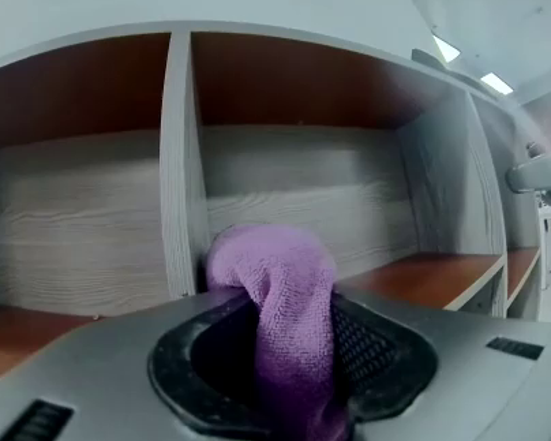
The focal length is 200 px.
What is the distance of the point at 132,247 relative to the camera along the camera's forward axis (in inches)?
7.71

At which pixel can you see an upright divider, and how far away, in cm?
[177, 172], 8.6 cm

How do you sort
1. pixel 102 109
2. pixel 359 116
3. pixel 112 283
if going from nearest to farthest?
pixel 102 109, pixel 112 283, pixel 359 116

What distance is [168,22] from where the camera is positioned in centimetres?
8.2

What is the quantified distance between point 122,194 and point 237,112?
0.15m

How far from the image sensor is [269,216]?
234 mm

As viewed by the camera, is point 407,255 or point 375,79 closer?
point 375,79

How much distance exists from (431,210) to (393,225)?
0.06 metres

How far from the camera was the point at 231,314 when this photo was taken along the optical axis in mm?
76

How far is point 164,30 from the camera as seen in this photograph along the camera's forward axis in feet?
0.27

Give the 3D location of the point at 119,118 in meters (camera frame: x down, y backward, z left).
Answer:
(-0.095, -0.164, 0.160)

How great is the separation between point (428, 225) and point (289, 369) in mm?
291

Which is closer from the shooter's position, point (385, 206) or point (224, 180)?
point (224, 180)

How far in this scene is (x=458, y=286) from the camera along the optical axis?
0.480 ft

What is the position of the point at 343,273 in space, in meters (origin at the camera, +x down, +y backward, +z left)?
(0.069, -0.254, -0.084)

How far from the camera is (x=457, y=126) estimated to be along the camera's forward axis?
0.609ft

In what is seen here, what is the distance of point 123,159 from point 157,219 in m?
0.08

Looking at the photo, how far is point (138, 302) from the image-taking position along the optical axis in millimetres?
195
